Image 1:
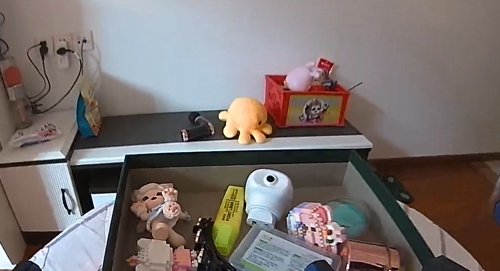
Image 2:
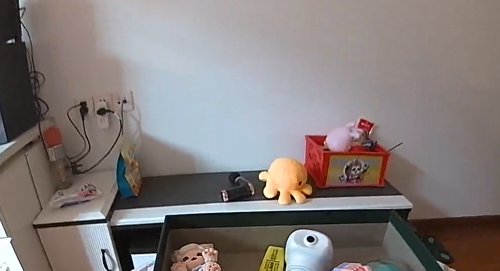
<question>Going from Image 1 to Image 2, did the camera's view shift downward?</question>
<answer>no</answer>
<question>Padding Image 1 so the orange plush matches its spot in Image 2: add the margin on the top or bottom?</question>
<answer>top</answer>
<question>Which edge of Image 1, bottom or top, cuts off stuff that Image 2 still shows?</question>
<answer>top</answer>
